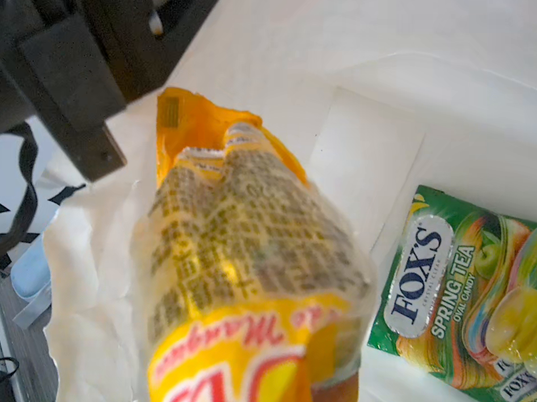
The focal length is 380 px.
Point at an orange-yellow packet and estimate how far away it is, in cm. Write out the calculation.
Position in the image: (253, 272)
Opposite edges: (139, 318), (369, 320)
Apparent size = sqrt((369 - 139)^2 + (320 - 318)^2) = 230 px
True size ≈ 4.7 cm
Distance from the camera = focal length * true size / apparent size = 380 * 4.7 / 230 = 7.8 cm
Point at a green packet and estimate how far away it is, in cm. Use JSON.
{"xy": [514, 304], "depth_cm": 26.2}
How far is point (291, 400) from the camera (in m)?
0.06
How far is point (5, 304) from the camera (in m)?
0.57
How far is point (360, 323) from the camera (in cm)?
7.8
